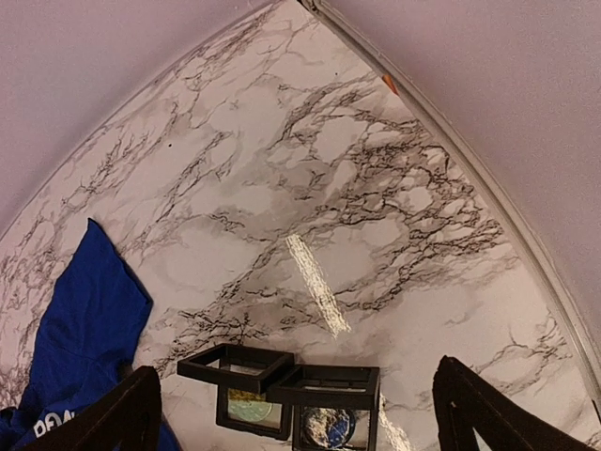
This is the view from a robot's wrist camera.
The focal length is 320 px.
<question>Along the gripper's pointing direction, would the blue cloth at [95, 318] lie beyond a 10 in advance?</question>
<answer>no</answer>
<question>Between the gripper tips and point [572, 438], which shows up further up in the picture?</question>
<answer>the gripper tips</answer>
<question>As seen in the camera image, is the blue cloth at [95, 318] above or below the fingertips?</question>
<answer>above</answer>
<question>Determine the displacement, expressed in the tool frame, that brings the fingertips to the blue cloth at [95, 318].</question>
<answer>left: 242 mm; down: 164 mm; forward: 190 mm</answer>
